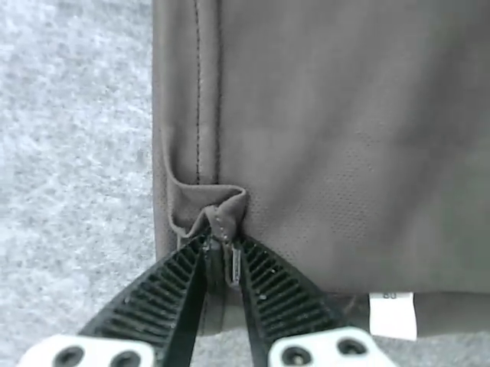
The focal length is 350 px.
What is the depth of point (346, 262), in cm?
12.1
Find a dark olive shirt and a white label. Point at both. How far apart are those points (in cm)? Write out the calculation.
Dark olive shirt: at (329, 137), depth ≈ 11.3 cm
White label: at (390, 313), depth ≈ 12.6 cm
Gap across the image ≈ 6.7 cm
Depth gap = 12.6 − 11.3 = 1.3 cm
Total distance = √(gap across the image² + depth gap²) = √(6.7² + 1.3²) = 6.8 cm
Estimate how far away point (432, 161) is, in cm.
11.5
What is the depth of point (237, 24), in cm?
10.6
